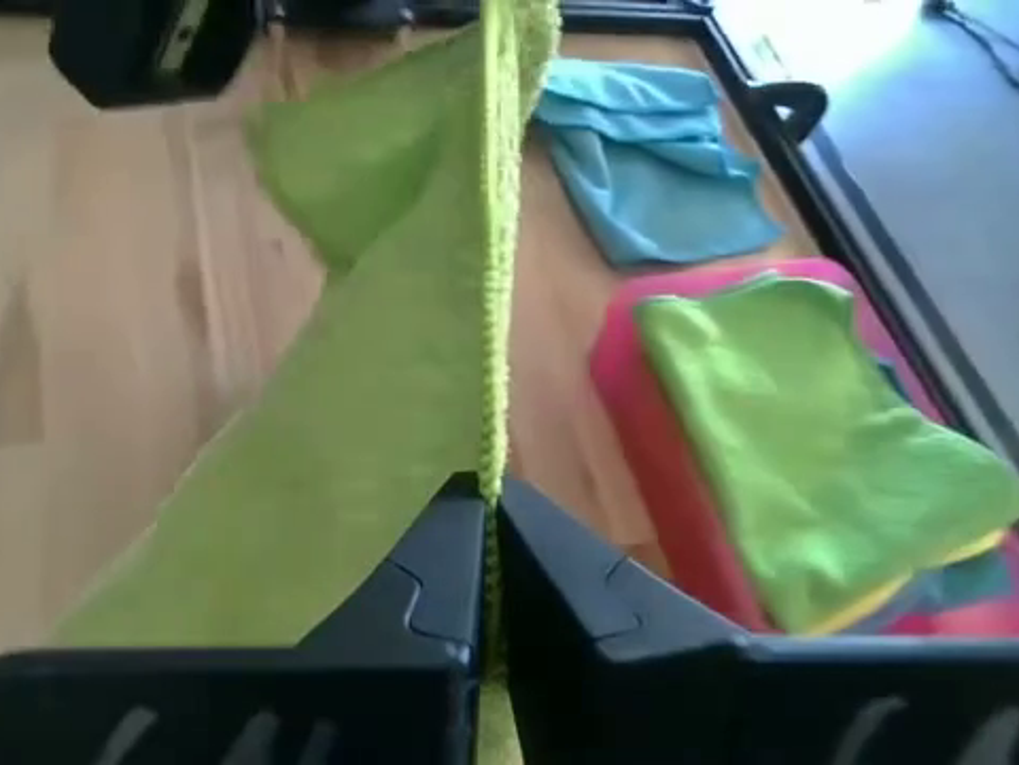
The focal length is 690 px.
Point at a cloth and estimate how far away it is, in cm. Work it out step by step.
Position in the image: (858, 489)
Opposite edges: (760, 280), (908, 576)
Span in pixels = √((908 - 760)² + (576 - 280)²) = 331 px
Real span ≈ 18.7 cm
Distance from the camera = focal length · real span / span in pixels = 690 · 18.7 / 331 = 39.0 cm
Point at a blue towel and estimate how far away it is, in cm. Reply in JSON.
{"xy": [659, 181], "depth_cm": 56.6}
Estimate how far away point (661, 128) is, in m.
0.569
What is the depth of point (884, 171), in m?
2.043
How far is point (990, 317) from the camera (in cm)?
183.1
